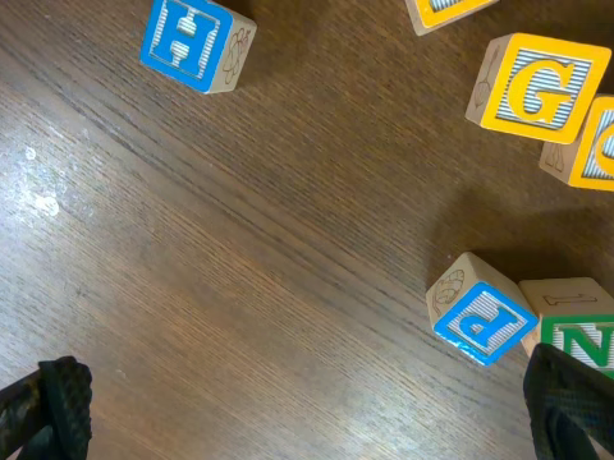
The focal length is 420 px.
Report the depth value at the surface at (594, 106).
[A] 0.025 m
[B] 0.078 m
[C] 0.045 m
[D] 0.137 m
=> D
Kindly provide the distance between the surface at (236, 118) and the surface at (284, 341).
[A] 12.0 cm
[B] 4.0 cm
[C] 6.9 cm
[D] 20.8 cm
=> A
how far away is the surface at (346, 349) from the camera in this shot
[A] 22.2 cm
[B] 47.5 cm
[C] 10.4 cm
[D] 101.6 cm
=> A
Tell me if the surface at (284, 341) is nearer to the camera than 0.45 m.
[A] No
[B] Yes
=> B
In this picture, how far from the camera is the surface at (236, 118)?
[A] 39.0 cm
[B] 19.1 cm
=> B
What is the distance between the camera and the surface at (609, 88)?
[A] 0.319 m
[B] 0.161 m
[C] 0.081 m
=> B
